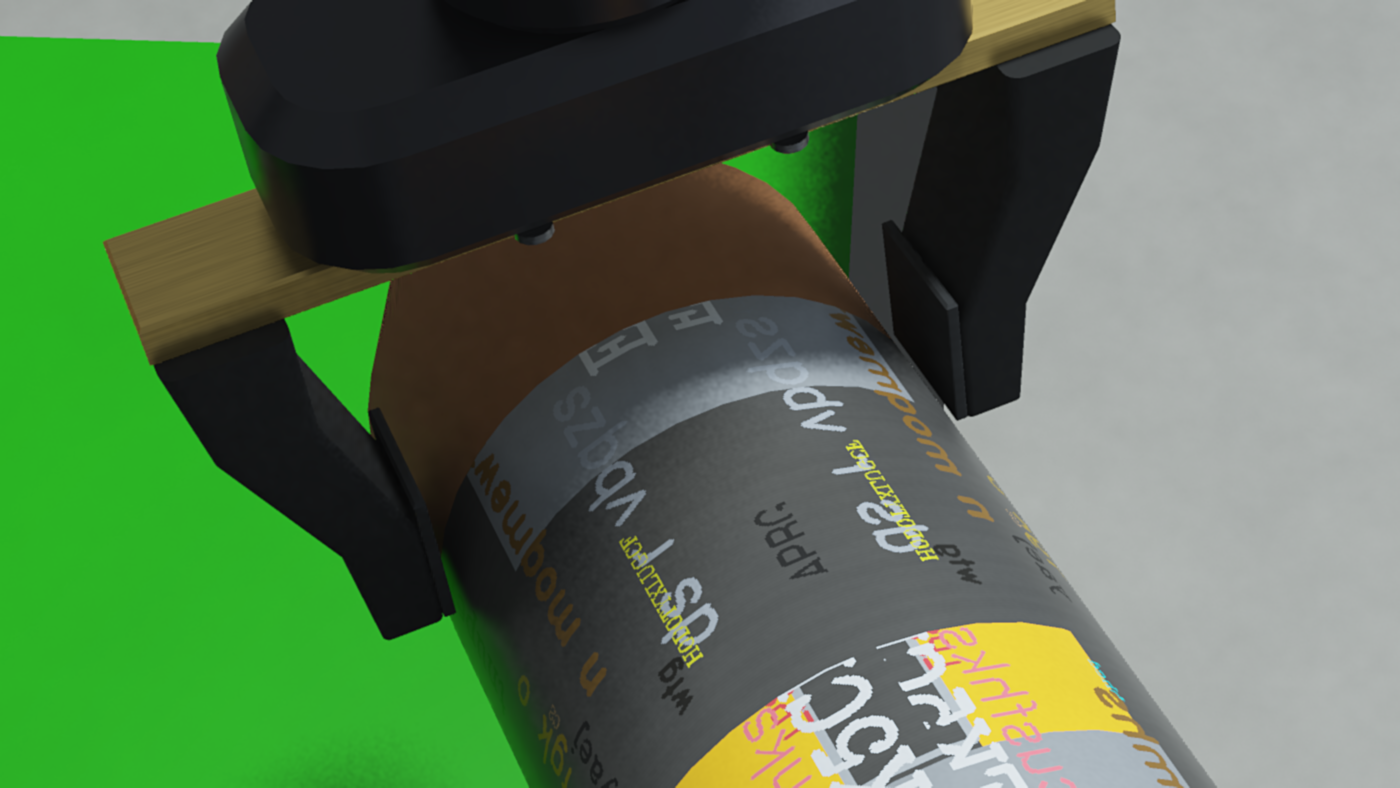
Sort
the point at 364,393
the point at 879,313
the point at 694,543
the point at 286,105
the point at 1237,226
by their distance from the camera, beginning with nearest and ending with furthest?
the point at 286,105 → the point at 694,543 → the point at 879,313 → the point at 364,393 → the point at 1237,226

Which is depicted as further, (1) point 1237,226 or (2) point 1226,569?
(1) point 1237,226

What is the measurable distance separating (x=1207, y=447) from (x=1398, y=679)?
208mm

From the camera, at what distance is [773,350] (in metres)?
0.364

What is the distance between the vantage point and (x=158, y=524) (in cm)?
76.6

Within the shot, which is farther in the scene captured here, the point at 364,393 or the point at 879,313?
the point at 364,393

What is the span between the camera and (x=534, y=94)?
31.5cm

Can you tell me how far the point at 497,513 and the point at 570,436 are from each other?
0.050ft

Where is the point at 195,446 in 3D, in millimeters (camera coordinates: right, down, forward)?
(-144, 15, 781)

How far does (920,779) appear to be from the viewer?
0.306m

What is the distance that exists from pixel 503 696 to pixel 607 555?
0.097ft

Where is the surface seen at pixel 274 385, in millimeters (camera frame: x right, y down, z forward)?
(-52, -1, 335)

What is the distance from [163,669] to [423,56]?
17.72 inches

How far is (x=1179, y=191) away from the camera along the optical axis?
6.485 ft

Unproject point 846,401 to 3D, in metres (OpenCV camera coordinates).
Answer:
(0.019, 0.001, 0.358)

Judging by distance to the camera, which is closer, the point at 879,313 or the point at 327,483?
the point at 327,483

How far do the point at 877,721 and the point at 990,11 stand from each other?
3.79 inches

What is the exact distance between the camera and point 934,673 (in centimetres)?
31.8

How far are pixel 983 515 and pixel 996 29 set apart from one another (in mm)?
62

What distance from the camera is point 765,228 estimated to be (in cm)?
39.2

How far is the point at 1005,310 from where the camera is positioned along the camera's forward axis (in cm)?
37.9

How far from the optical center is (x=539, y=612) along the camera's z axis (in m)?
0.353

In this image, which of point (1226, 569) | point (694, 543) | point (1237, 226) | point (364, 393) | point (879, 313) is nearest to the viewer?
point (694, 543)
